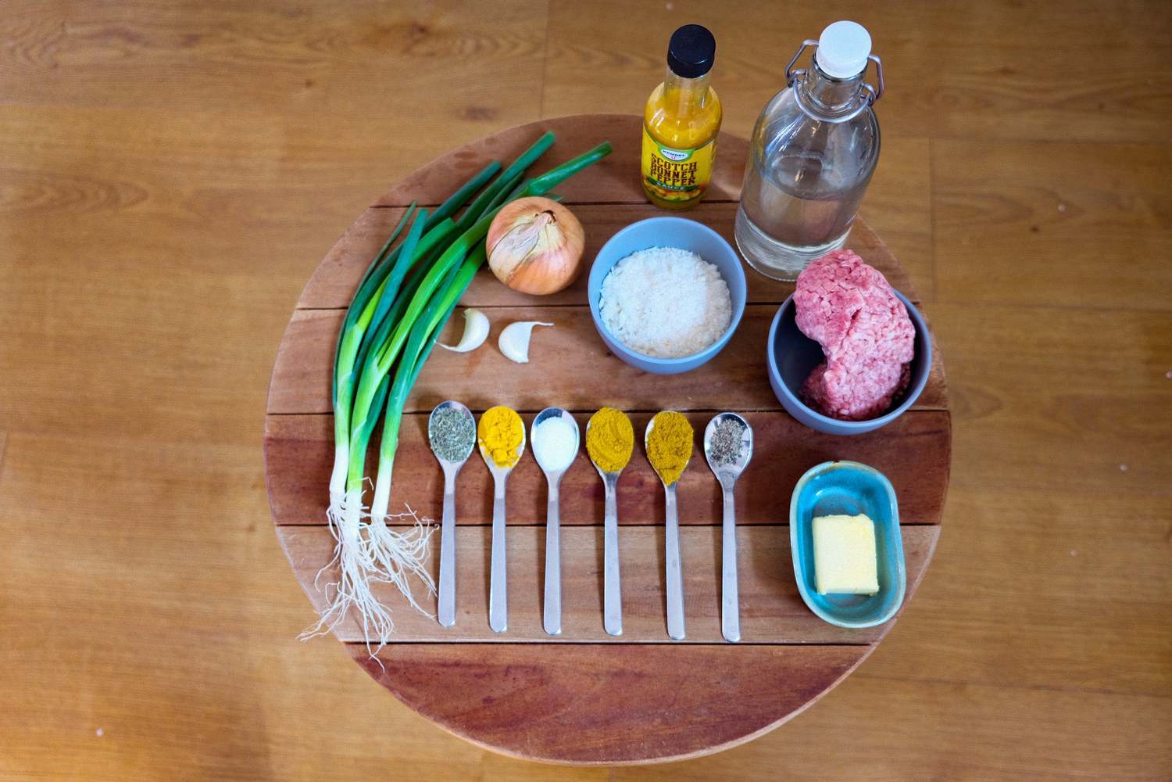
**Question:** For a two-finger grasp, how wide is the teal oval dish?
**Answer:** ~6.5 cm

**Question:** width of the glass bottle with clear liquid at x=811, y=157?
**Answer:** ~7.5 cm

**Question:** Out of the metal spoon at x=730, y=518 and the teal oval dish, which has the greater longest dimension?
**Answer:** The metal spoon

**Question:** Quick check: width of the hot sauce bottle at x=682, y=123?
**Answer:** ~4.7 cm

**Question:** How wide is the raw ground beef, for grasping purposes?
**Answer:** ~6.3 cm

